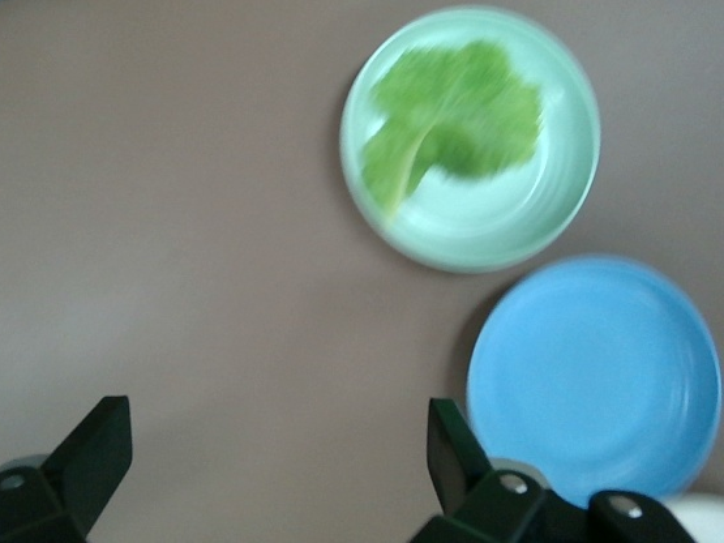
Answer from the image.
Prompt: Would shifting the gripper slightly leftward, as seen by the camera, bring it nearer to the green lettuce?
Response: no

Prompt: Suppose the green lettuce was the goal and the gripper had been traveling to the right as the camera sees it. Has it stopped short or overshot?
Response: stopped short

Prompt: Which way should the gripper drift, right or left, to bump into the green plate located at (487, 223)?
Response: right

